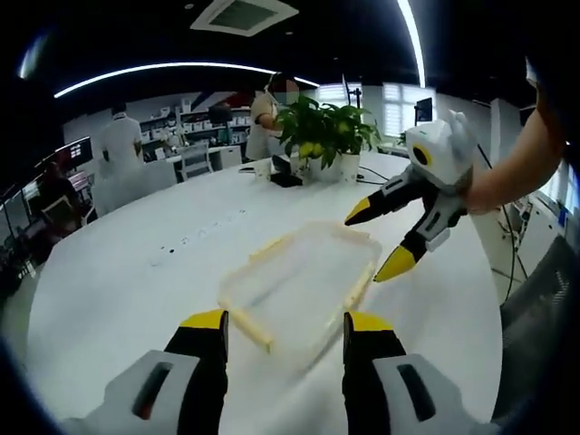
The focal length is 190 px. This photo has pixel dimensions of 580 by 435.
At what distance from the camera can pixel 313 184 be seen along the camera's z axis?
0.66 meters

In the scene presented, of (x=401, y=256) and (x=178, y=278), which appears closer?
(x=401, y=256)

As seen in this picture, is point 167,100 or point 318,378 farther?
point 167,100

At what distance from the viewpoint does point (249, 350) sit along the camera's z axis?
0.17 metres

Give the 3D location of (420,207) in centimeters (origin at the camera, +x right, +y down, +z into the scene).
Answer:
(39.5, -4.9, 46.2)

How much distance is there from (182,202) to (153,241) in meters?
0.25

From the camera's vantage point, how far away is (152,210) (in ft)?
1.76

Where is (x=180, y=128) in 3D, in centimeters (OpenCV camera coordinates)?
(-276.2, -251.4, 399.8)

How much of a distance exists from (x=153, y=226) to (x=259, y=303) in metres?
0.40

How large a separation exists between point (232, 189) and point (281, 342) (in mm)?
572

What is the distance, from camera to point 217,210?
0.49 m

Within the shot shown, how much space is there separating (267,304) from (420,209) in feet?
1.59

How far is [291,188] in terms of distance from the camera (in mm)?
635

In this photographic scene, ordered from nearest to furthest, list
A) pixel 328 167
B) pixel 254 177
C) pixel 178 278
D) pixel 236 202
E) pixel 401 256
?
pixel 401 256
pixel 178 278
pixel 236 202
pixel 328 167
pixel 254 177

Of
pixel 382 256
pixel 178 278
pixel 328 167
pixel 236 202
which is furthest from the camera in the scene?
pixel 328 167

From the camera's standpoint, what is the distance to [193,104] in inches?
172.78

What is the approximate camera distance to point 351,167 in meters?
0.61

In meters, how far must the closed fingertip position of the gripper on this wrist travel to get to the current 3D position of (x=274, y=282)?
0.14

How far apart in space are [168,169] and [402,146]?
150.55 inches

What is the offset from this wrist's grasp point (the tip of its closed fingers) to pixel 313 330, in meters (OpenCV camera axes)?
(0.032, 0.066, 0.063)

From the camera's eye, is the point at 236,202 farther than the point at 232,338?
Yes

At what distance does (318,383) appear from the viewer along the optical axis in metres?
0.13

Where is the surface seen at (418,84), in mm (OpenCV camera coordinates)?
(3551, -3769, 3171)

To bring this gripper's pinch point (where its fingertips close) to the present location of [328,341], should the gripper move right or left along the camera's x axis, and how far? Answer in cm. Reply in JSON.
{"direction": "right", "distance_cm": 4.7}

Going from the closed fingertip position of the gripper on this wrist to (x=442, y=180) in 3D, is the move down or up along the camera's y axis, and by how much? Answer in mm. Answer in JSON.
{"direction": "up", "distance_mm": 94}

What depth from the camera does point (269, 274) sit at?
0.892ft

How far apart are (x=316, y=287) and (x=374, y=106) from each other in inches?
232.87
